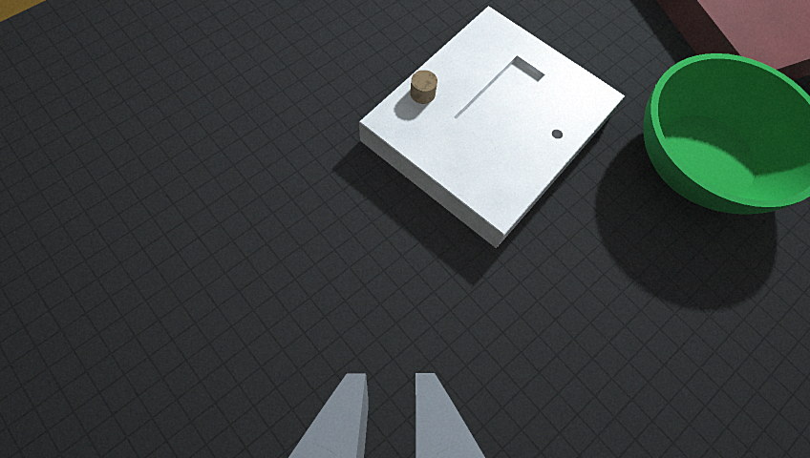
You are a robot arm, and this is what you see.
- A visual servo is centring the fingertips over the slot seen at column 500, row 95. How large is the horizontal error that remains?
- 7 inches
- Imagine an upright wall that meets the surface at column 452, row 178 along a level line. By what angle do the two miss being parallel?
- 90°
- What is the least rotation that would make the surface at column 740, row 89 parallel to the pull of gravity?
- 24°
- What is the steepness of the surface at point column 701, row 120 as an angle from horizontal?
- 1°
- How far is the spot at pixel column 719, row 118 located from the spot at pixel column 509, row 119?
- 5 inches
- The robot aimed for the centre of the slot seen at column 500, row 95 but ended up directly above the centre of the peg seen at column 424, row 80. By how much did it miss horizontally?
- 2 inches
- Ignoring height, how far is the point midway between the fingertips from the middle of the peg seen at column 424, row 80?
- 7 inches
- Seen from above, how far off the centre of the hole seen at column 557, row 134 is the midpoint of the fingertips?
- 7 inches
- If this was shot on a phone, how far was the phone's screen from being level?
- 23°
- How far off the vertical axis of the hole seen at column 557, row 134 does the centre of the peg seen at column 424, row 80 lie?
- 3 inches
